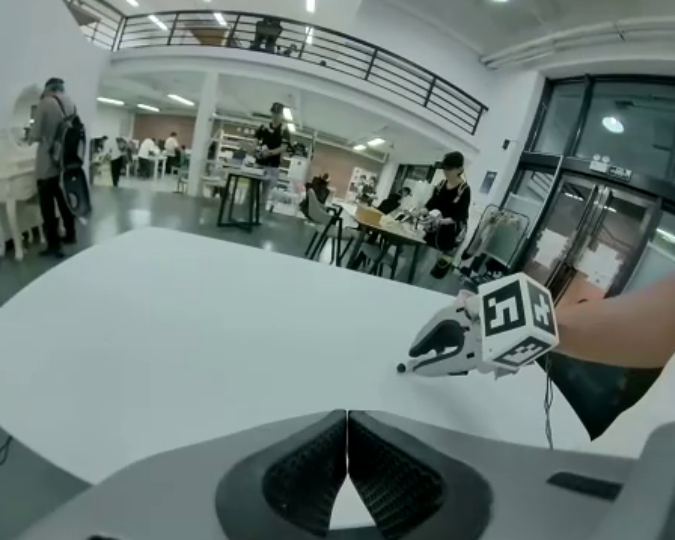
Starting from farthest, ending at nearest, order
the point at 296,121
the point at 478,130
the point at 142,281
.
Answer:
1. the point at 296,121
2. the point at 478,130
3. the point at 142,281

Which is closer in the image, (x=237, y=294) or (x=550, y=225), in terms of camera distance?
(x=237, y=294)

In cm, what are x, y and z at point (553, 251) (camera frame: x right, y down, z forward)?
(326.0, -38.1, 267.3)

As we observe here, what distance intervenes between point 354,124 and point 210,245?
6.098m

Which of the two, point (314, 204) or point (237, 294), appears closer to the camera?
point (237, 294)

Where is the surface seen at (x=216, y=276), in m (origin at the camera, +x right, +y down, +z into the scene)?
(-0.252, 0.010, 0.445)

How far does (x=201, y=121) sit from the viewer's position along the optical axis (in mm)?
3480

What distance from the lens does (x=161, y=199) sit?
340.8 cm

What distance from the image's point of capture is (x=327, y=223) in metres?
2.209

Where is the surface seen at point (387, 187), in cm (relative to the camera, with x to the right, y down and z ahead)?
(132.9, -221.7, 592.4)

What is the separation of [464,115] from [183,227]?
5695 mm

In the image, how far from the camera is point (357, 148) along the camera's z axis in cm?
563.1

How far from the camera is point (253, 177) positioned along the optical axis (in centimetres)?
274.7

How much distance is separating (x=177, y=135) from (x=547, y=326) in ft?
23.105

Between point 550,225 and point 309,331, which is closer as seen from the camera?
point 309,331

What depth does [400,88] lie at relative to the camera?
3903 millimetres

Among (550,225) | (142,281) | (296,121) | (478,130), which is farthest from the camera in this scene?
(296,121)

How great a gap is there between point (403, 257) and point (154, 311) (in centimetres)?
197.2

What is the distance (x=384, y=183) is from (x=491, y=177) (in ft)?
8.967

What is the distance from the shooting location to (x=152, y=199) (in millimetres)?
3291

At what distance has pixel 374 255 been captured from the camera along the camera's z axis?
2.034 m

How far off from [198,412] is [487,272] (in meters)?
4.761

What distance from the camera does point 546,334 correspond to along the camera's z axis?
17.2 cm
